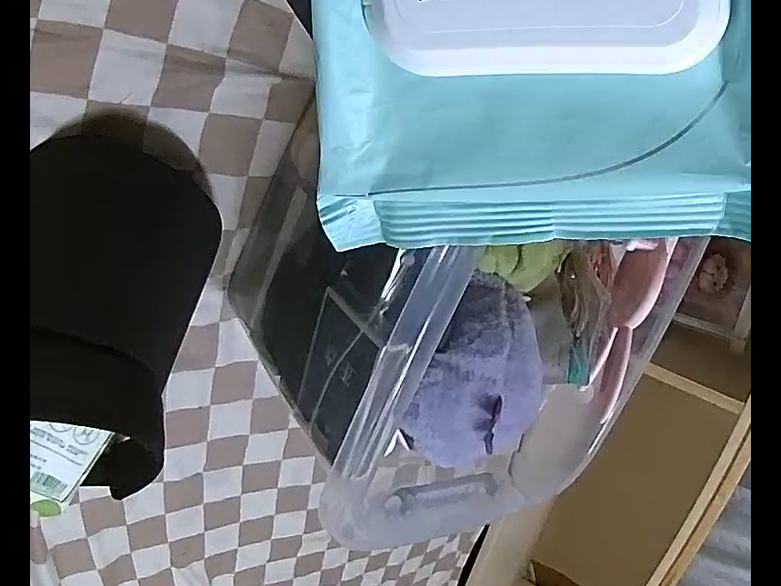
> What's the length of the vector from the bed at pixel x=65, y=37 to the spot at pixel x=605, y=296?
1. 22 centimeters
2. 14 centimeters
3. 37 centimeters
3
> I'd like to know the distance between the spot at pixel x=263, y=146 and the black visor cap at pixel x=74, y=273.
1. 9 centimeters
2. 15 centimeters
2
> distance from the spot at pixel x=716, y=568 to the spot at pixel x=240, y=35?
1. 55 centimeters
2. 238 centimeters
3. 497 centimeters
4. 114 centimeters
4
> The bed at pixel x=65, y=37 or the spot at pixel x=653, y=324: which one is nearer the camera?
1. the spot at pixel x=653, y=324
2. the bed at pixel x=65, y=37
2
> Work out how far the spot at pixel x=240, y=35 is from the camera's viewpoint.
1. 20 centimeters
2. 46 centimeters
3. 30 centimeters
3
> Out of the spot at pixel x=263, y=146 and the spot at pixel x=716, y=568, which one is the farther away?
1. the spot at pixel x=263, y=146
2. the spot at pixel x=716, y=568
2
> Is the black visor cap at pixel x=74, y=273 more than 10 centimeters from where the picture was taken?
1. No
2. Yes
2
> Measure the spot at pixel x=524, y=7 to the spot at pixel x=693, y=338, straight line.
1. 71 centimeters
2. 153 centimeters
1
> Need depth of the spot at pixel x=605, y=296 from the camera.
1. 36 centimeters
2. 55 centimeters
1
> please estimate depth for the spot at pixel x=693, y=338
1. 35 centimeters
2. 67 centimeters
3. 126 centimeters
2
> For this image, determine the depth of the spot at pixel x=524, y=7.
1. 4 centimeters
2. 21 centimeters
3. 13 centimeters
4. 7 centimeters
4
